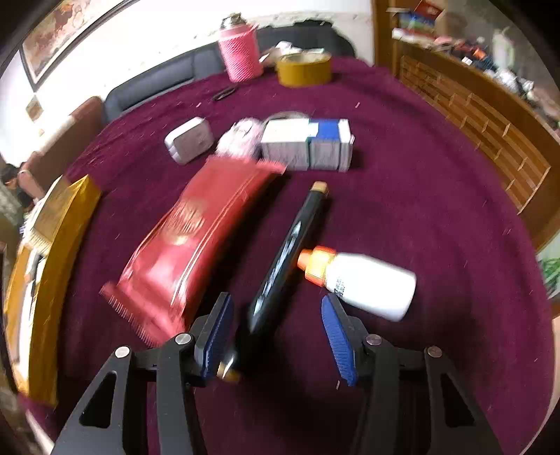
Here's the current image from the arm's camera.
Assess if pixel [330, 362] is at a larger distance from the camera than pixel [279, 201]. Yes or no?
no
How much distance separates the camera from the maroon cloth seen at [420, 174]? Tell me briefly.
It's 169 mm away.
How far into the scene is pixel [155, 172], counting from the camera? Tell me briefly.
Approximately 238 mm.
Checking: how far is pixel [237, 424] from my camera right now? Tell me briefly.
About 92 mm from the camera.
